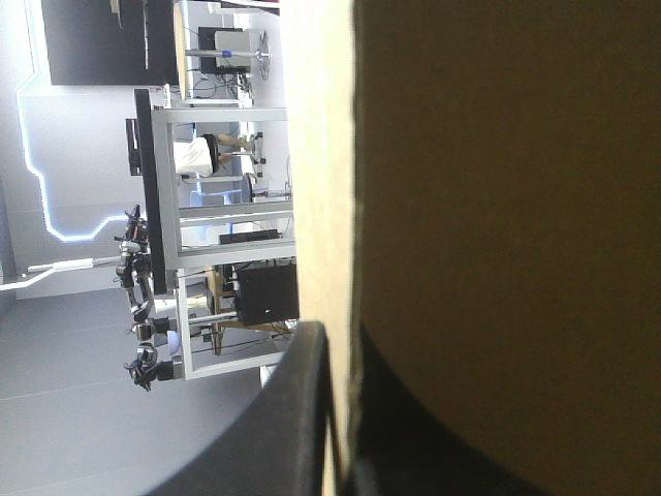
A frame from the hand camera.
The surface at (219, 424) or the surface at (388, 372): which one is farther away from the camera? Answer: The surface at (219, 424) is farther.
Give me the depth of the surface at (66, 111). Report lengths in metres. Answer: Estimated at 4.63 meters.
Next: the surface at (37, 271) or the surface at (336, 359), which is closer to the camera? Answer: The surface at (336, 359), I think.
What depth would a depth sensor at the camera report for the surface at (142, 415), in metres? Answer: I'd estimate 3.45 meters.
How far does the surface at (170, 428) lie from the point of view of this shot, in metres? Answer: I'd estimate 3.36 meters.
